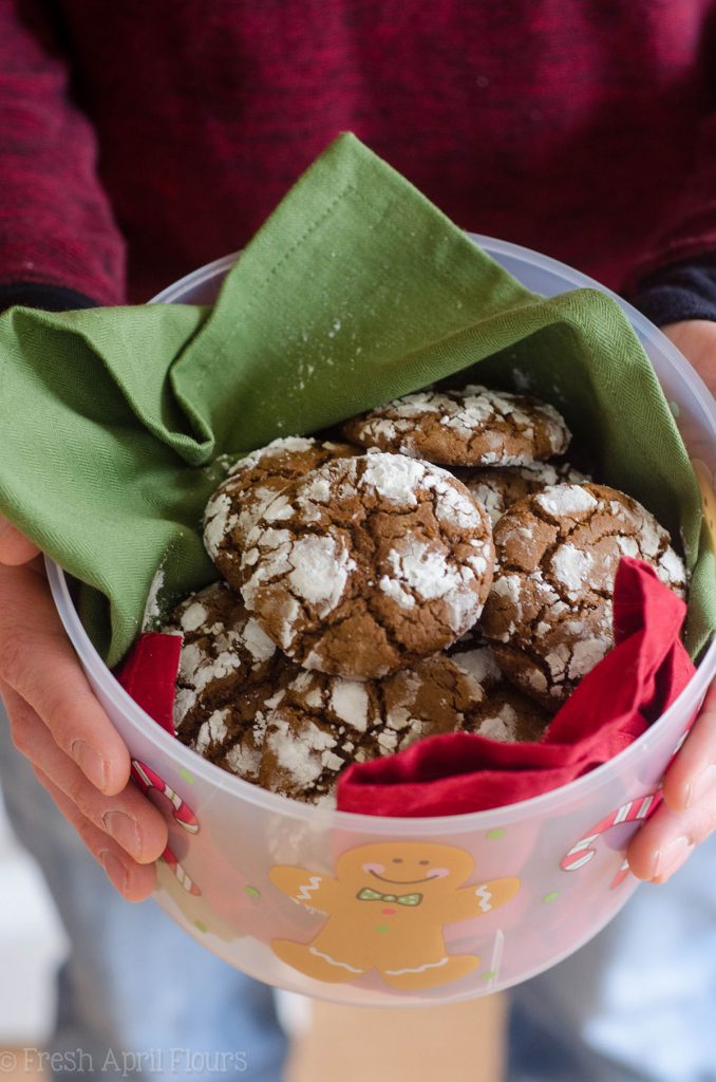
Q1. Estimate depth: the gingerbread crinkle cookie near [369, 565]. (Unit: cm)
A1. ~44.0 centimeters

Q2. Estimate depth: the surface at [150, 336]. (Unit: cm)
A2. ~49.0 centimeters

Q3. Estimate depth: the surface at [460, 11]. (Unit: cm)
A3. ~59.2 centimeters

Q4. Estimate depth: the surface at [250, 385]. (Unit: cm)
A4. ~50.7 centimeters

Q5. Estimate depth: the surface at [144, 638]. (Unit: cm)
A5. ~46.1 centimeters

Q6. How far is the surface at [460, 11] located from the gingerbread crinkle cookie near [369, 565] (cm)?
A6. ~26.0 centimeters

